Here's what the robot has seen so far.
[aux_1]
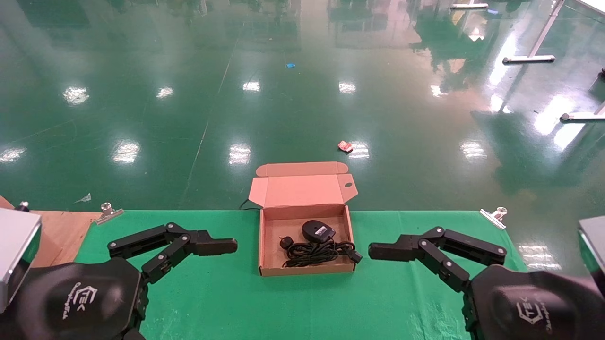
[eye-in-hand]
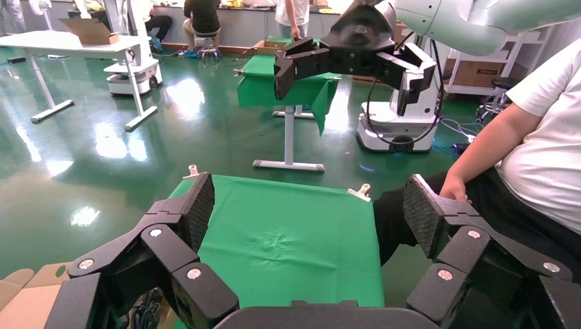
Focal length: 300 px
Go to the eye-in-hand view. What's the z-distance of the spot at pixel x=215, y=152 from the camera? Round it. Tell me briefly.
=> 266cm, roughly.
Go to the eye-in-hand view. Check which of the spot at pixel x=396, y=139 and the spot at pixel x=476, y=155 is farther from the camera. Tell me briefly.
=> The spot at pixel x=396, y=139 is the farther one.
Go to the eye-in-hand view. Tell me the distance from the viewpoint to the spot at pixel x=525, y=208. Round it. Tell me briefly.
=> About 65cm.
